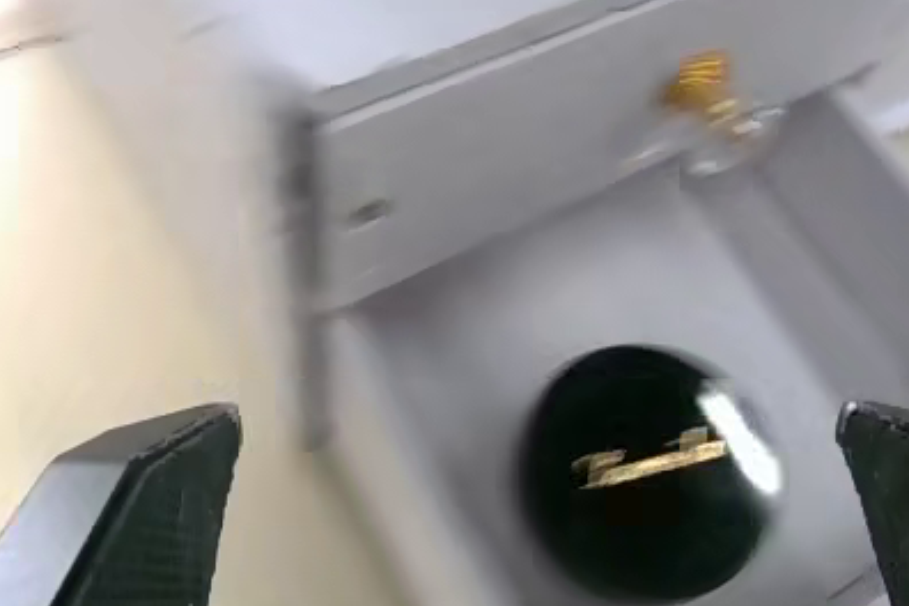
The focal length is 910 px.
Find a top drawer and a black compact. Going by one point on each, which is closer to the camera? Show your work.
Top drawer: pixel (451, 164), depth ≈ 13.6 cm
Black compact: pixel (650, 469), depth ≈ 16.8 cm
Depths: 13.6 < 16.8
Closer: top drawer
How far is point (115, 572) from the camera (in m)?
0.07
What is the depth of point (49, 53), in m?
0.26
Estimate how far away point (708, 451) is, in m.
0.17
